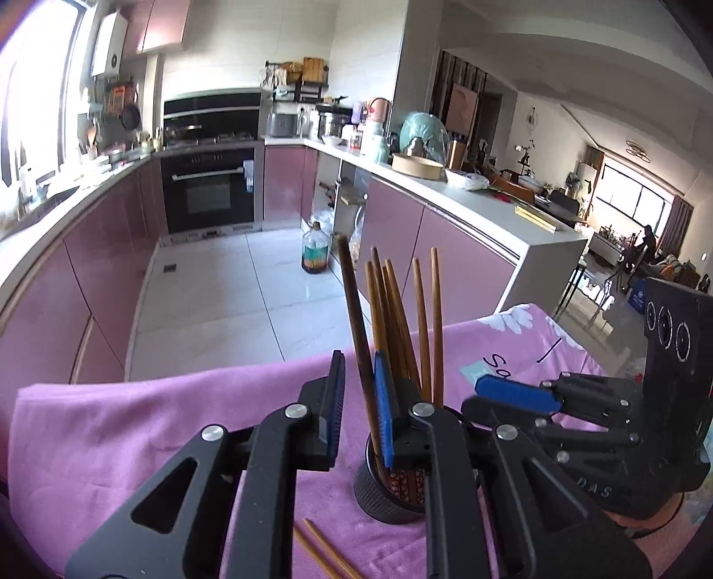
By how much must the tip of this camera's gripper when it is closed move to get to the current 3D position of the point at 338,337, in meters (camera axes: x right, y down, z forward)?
(-0.103, 0.211, 1.226)

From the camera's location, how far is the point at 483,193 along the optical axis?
100.0 cm

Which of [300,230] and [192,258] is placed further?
[300,230]

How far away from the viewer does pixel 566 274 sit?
0.838 m

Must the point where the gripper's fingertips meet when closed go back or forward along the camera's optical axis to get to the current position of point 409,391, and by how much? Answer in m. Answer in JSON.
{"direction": "back", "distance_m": 0.037}

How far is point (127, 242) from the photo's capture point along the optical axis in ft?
3.541

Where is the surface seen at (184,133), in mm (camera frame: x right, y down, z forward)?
(-1362, -1206, 1568)

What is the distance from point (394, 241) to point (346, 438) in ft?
3.137

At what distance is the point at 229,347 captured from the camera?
1186mm

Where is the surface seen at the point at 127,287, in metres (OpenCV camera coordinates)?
(-1.185, -0.003, 1.033)

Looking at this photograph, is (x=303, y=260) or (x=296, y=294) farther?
(x=303, y=260)

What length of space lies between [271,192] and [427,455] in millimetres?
2230

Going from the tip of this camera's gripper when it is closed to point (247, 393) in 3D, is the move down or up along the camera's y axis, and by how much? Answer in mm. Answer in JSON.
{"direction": "down", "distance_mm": 77}

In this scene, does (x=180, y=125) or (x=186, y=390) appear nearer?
(x=186, y=390)

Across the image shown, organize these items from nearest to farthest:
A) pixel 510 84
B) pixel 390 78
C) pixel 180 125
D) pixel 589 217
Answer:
pixel 390 78, pixel 180 125, pixel 510 84, pixel 589 217

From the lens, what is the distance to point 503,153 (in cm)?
360.0

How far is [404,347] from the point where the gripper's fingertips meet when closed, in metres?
0.050

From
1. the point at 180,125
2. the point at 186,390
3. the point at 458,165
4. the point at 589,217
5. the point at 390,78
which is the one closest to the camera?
the point at 186,390

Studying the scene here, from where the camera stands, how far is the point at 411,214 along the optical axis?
986 mm

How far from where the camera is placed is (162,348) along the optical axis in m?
1.080

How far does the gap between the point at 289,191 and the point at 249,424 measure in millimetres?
2112

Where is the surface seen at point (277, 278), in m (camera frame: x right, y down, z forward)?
(-0.510, -0.064, 1.684)

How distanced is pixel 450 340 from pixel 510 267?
1.290 feet

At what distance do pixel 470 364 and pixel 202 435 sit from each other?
35.7cm

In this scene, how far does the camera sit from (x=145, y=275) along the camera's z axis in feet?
4.543

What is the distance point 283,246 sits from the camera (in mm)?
2031

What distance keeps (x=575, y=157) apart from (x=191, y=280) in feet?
23.465
